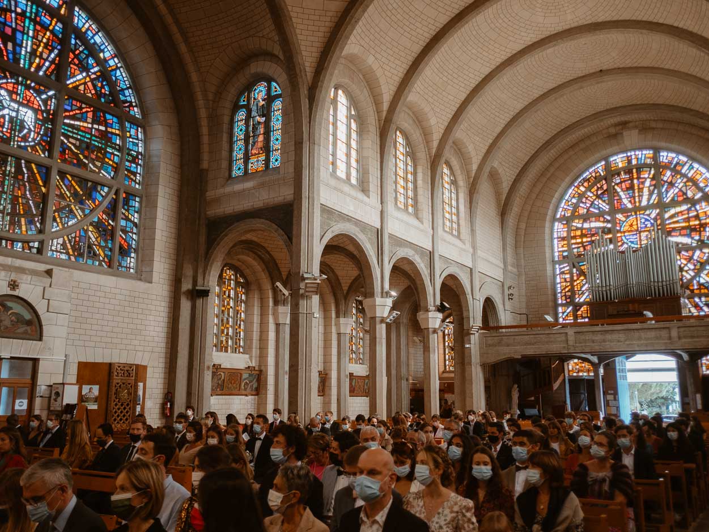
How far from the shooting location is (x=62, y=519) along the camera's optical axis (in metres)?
3.03

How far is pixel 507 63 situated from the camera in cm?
1830

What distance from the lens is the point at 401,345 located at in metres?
22.3

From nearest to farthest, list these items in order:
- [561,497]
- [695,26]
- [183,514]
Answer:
1. [183,514]
2. [561,497]
3. [695,26]

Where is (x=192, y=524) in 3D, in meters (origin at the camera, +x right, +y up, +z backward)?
(-0.83, -1.33, -3.14)

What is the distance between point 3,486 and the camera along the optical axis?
3.27m

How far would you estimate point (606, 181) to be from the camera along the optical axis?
80.9 feet

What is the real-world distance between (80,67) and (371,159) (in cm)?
734

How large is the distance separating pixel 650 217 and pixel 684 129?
11.2 ft

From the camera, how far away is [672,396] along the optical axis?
961 inches

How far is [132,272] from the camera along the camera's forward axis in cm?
1427

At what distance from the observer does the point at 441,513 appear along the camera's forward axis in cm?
355

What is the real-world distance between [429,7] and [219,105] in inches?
232

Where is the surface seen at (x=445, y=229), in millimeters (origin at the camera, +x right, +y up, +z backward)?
(2996, 1210, -20261)

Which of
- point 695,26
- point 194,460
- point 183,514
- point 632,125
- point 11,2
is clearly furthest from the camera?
point 632,125

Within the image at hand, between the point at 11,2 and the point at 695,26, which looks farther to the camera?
the point at 695,26

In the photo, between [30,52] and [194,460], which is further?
[30,52]

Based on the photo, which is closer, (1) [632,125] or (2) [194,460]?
(2) [194,460]

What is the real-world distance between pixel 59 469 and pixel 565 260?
24.1m

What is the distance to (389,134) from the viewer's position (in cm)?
1658

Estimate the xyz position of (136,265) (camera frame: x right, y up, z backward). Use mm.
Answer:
(-5172, 7, -14424)

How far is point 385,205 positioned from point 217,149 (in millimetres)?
4589

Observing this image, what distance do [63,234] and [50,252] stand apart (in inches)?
18.2
